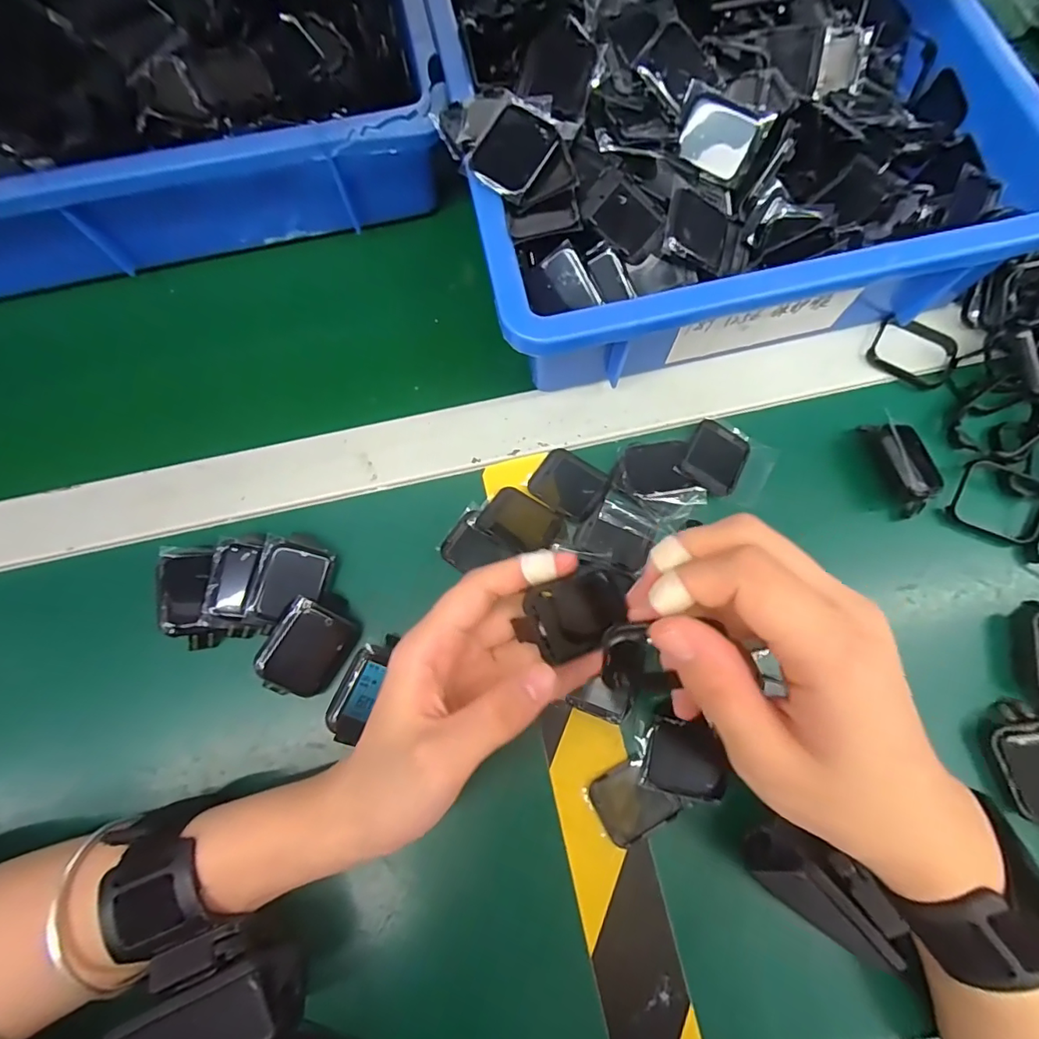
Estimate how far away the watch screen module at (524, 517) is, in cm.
28.0
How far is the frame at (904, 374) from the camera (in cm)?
29.9
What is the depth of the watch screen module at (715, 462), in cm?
28.5
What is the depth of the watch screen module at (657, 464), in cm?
28.3
